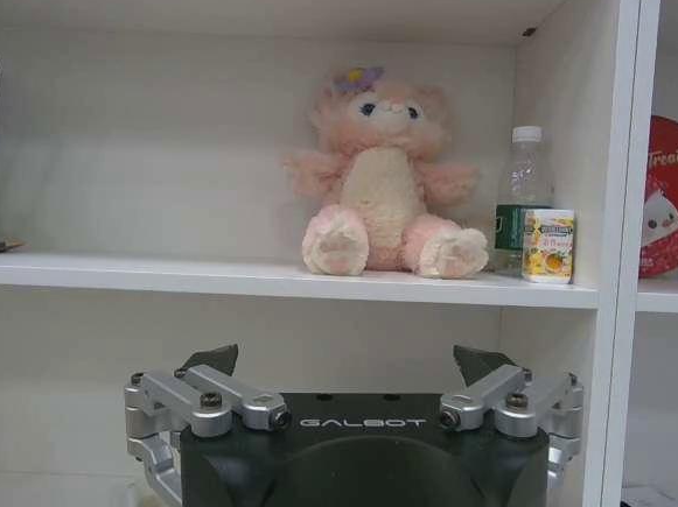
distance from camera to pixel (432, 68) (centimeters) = 66.6
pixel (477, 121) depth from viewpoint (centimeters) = 67.4
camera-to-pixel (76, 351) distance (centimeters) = 67.8
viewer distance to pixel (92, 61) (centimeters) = 65.0
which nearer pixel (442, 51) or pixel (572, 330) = pixel (572, 330)
